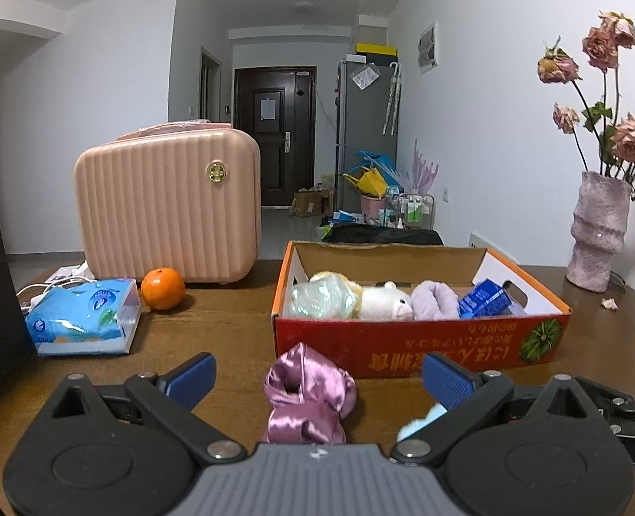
In camera coordinates, the pink ribbed case at pixel 168,206 has a depth of 42.9 centimetres.
The camera is separated from the point at 376,334 by 27.4 centimetres.
Of the white plush at pixel 385,304 and the orange cardboard box at pixel 409,345, the one nearer the lens is the orange cardboard box.
The estimated depth of the blue tissue pack at pixel 83,317 from the camera is 29.0 centimetres.
From the viewpoint of this photo, the point at 303,370 is 23.5 centimetres away.
The real-world distance between the white plush at pixel 385,304 and the blue tissue pack at pixel 83,317 is approximately 34.4 centimetres.
